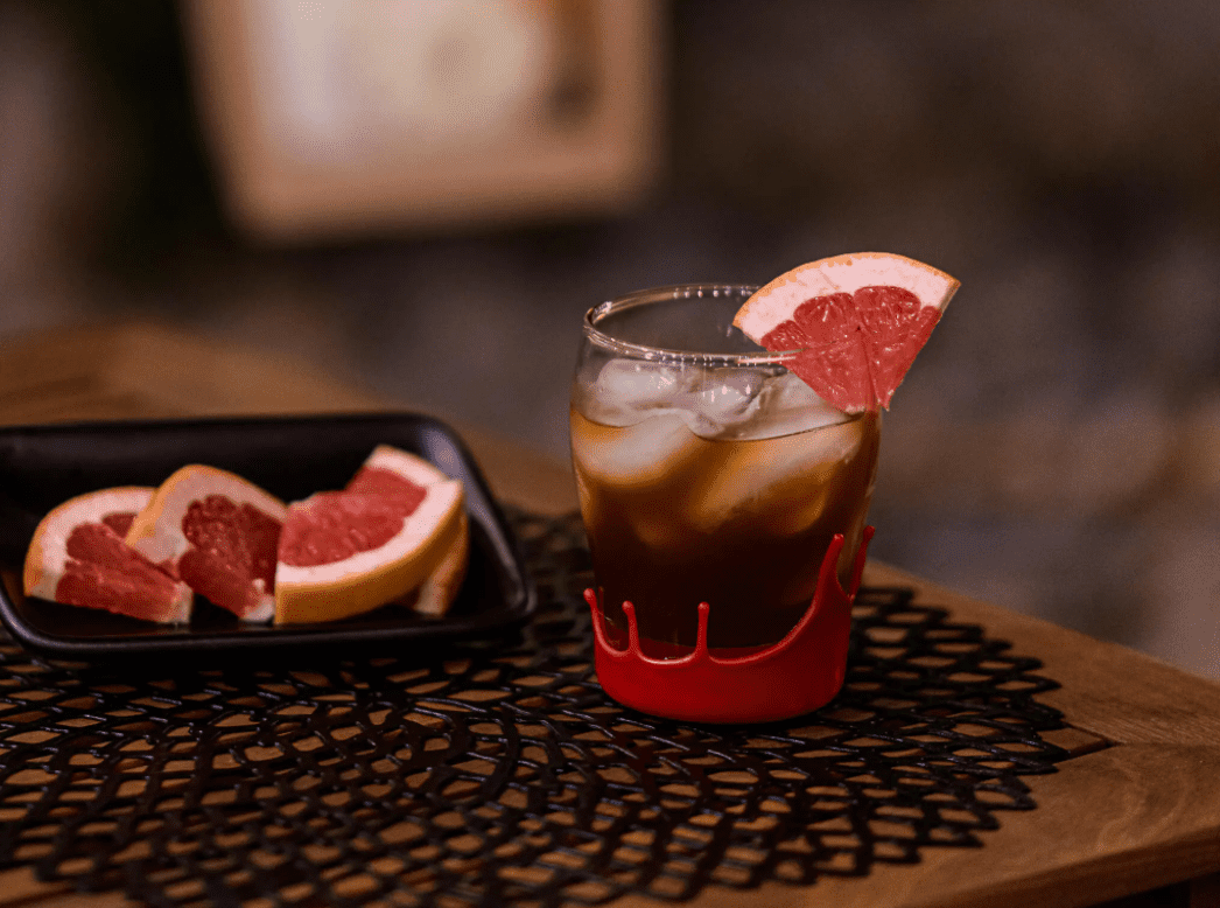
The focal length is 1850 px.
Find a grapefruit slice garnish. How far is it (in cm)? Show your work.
Location: (850, 323)
Edges: (748, 336), (944, 309)
Apparent span = sqrt((944 - 748)^2 + (336 - 309)^2) = 198 px
Physical span ≈ 5.3 cm
Depth = focal length * physical span / apparent span = 1850 * 5.3 / 198 = 49.5 cm
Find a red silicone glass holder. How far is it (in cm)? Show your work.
Location: (745, 675)
Edges: (604, 690), (848, 636)
Apparent span = sqrt((848 - 604)^2 + (690 - 636)^2) = 250 px
Physical span ≈ 6.8 cm
Depth = focal length * physical span / apparent span = 1850 * 6.8 / 250 = 50.3 cm
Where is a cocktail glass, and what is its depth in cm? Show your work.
Location: (710, 475)
Edges: (656, 292), (758, 650)
Apparent span = sqrt((758 - 656)^2 + (650 - 292)^2) = 372 px
Physical span ≈ 10.2 cm
Depth = focal length * physical span / apparent span = 1850 * 10.2 / 372 = 50.7 cm
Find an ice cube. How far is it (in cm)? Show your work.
Location: (778, 476)
Edges: (699, 509), (861, 441)
Apparent span = sqrt((861 - 699)^2 + (509 - 441)^2) = 176 px
Physical span ≈ 4.8 cm
Depth = focal length * physical span / apparent span = 1850 * 4.8 / 176 = 50.5 cm
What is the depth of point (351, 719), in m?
0.503
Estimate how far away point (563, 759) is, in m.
0.482
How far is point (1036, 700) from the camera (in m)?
0.518
